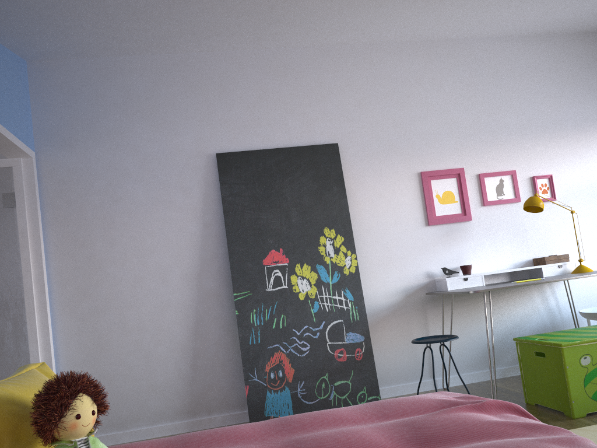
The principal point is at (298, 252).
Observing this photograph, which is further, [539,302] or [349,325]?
[539,302]

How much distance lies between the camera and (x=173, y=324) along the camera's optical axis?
3.78 meters

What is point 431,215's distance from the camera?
163 inches

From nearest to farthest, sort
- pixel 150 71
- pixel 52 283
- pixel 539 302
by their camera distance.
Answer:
1. pixel 52 283
2. pixel 150 71
3. pixel 539 302

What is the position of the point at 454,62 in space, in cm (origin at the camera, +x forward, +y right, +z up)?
(433, 131, 159)

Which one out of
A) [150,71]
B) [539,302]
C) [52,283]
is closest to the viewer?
[52,283]

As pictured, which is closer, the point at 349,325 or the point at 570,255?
the point at 349,325

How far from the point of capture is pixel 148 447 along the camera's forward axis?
167 cm

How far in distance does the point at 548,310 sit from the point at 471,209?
105 centimetres

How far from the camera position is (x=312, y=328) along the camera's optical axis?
12.3 ft

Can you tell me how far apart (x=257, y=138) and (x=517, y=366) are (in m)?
2.75

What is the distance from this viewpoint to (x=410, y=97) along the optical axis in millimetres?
4240

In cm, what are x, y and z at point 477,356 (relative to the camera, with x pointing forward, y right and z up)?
(412, 143, -83)

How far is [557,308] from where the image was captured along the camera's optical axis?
14.0 ft

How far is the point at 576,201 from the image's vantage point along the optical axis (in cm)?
439

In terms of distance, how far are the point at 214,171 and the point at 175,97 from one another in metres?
0.64

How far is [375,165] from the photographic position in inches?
163

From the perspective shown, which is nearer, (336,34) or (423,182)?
(336,34)

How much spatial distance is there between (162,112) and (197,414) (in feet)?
7.42

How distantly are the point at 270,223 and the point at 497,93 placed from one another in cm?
225

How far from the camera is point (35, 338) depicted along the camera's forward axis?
3509 millimetres

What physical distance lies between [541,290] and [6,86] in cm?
423

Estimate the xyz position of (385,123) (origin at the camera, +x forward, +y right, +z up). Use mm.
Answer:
(4183, 701, 1040)
